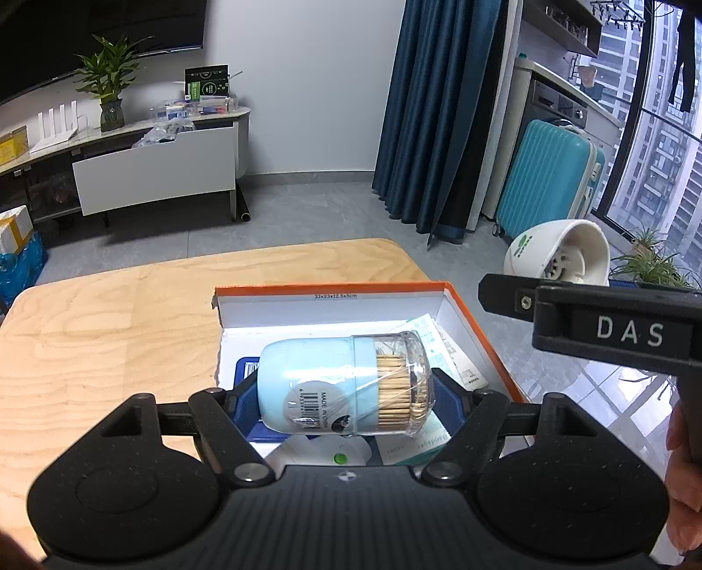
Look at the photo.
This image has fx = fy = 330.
**Question:** Not the pixel distance, the real one: how far is the toothpick jar at column 346, row 388 from the wooden worktop at column 110, row 324 in inches? Leave out the unit.
**Answer:** 10.9

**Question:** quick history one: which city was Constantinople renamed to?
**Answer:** Constantinople is now called Istanbul.

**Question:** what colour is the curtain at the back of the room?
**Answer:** The curtain is dark blue.

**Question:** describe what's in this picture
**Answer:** A black gripper holds a light blue container of toothpicks above an open box on a wooden table, with a TV stand, curtain, suitcase and large window in the room behind.

**Question:** Depth reading at the wooden worktop at column 110, row 324 in inches? Leave out the unit.
**Answer:** 10.4

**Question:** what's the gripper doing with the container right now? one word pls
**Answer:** Holding

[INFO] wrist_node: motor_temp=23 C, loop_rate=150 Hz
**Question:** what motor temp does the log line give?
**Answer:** The log gives a motor temperature of 23 C.

